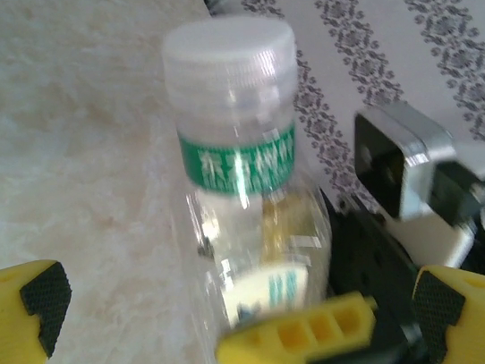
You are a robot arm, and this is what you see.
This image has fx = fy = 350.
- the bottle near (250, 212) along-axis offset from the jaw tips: 1.0 inches
